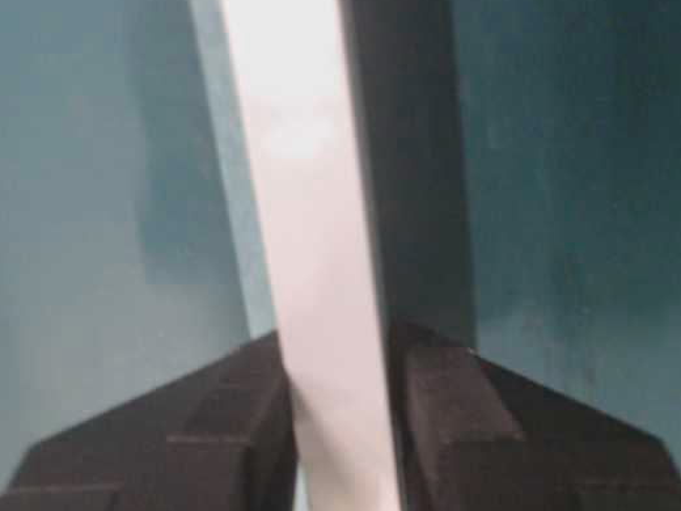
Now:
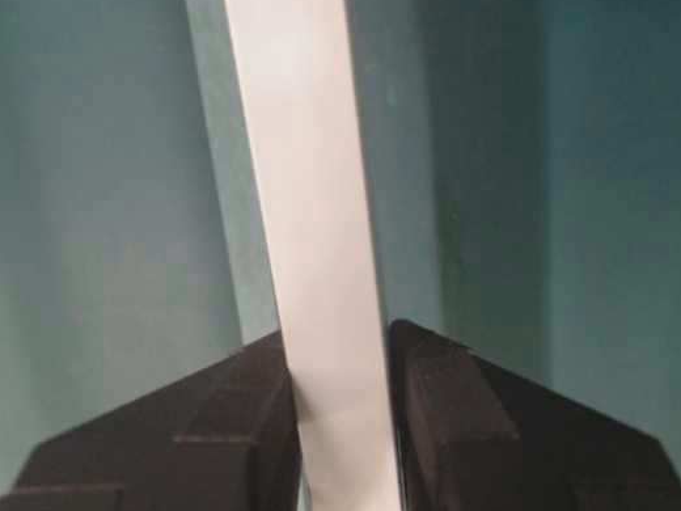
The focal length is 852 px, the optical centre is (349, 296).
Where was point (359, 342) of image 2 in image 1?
moved
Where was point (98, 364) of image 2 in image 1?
out of view
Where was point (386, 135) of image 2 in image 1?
[487, 192]
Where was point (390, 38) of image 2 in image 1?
[495, 49]
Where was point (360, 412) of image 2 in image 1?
moved
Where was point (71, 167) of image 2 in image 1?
[33, 243]
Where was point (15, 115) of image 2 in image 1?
out of view
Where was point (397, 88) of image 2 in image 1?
[503, 123]
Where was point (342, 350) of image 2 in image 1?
moved
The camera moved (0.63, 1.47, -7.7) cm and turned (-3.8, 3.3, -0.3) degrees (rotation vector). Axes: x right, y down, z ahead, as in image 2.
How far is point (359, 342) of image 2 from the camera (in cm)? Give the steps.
Same point in image 1: it moved, so can't triangulate
Depth by eye ≈ 12.7 cm
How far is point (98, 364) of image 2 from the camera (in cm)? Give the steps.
Same point in image 1: out of view, so can't triangulate
Depth by eye ≈ 26.9 cm
